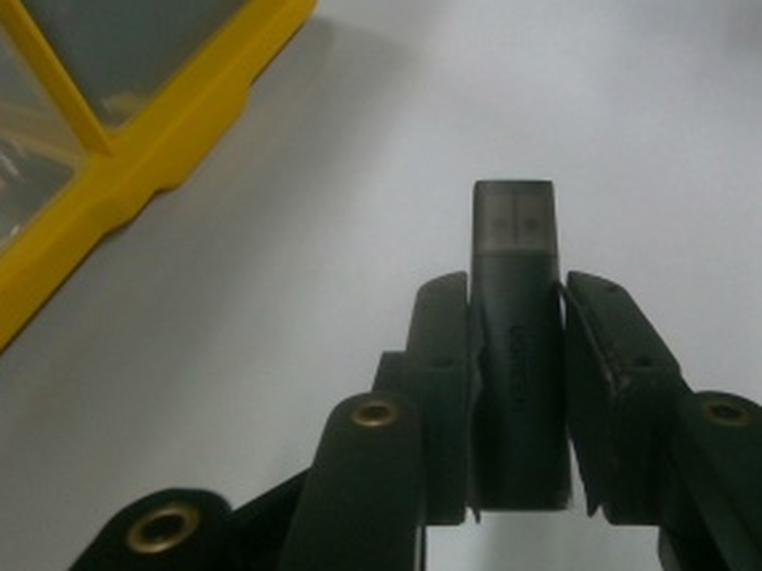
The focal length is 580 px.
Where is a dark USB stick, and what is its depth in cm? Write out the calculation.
Location: (521, 460)
Endpoints: (516, 181), (522, 507)
Size in the image = √((522 − 516)² + (507 − 181)²) = 326 px
Actual size ≈ 5.2 cm
Depth = focal length × actual size ÷ size in the image = 580 × 5.2 ÷ 326 = 9.3 cm
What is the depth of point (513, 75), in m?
0.28
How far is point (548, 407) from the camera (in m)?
0.09
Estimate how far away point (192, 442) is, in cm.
17.6
